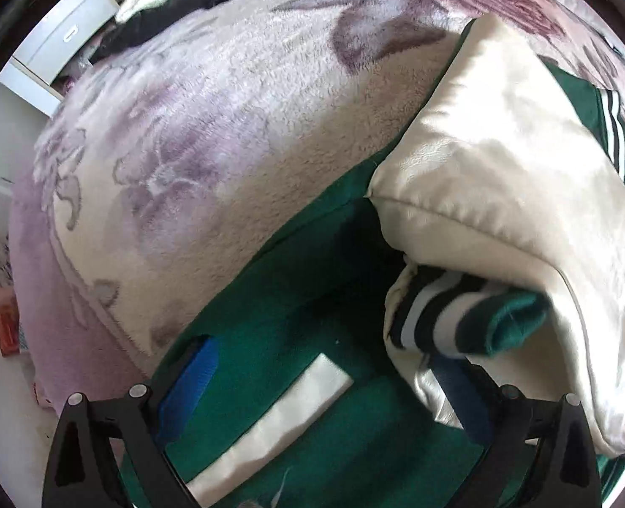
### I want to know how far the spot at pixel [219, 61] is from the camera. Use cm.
It's 17.5 cm away.

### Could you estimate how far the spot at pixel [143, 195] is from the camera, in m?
About 0.162 m.

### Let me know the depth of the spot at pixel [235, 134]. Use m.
The spot at pixel [235, 134] sits about 0.158 m away.

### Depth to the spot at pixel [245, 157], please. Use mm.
About 158 mm.

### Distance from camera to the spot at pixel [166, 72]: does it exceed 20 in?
Nope

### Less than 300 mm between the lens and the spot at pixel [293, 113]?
Yep

